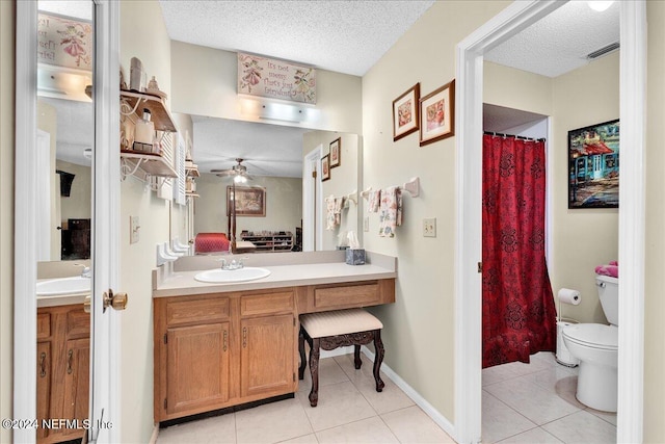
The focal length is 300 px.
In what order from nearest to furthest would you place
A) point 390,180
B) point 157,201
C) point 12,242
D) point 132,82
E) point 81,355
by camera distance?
point 12,242
point 81,355
point 132,82
point 157,201
point 390,180

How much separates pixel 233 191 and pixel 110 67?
1393 millimetres

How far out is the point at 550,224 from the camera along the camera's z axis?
263 cm

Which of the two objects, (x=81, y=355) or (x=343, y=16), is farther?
(x=343, y=16)

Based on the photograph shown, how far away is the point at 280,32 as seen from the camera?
6.73 feet

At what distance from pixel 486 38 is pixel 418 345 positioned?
1.77 metres

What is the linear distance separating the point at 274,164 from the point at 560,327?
2.65 meters

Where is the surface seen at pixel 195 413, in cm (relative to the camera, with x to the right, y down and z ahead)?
(-79, 111, 175)

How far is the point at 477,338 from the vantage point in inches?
63.5

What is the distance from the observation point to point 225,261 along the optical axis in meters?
2.27

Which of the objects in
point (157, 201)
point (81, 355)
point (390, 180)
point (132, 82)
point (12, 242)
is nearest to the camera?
point (12, 242)

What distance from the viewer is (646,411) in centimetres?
96

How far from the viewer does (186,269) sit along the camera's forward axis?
7.23 ft

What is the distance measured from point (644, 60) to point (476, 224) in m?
0.86

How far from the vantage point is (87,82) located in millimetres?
851

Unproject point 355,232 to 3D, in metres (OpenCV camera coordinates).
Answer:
(0.21, 0.09, 2.67)

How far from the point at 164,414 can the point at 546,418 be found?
2.22 metres

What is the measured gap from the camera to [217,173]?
2361 mm

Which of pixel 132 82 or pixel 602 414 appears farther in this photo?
pixel 602 414

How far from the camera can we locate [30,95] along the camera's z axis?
56 cm

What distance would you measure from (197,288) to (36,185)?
1.22 m

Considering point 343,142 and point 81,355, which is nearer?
point 81,355

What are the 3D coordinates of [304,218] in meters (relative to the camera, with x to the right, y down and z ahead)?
(-0.23, -0.03, 2.58)
